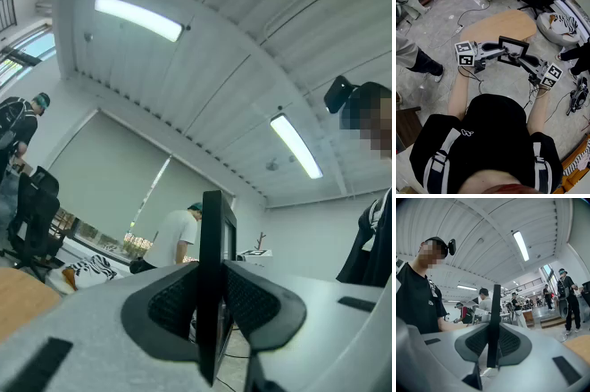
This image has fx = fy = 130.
Prompt: Depth to the surface at x=131, y=129, please. In feet, please. Leave out the unit.
Response: 7.2

Prompt: Depth to the surface at x=146, y=78, please. In feet, please. Leave out the unit.
Response: 5.1

Prompt: Depth to the surface at x=293, y=209, please. In feet, please. Leave out the unit.
Response: 9.0

Prompt: Depth to the surface at x=98, y=145, please. In feet, please. Leave out the unit.
Response: 6.6

Prompt: Depth to the surface at x=129, y=78, please. In feet, please. Leave out the unit.
Response: 5.3

Prompt: Depth to the surface at x=319, y=223, please. In feet, please. Leave out the unit.
Response: 6.9

Prompt: How far away does the surface at x=329, y=206 sit from the point where this was shot, in feet? Leave out the unit.
Response: 6.7

Prompt: how far is it the surface at x=293, y=209 to the surface at x=329, y=206
In feet, please. Leave out the unit.
Response: 2.7

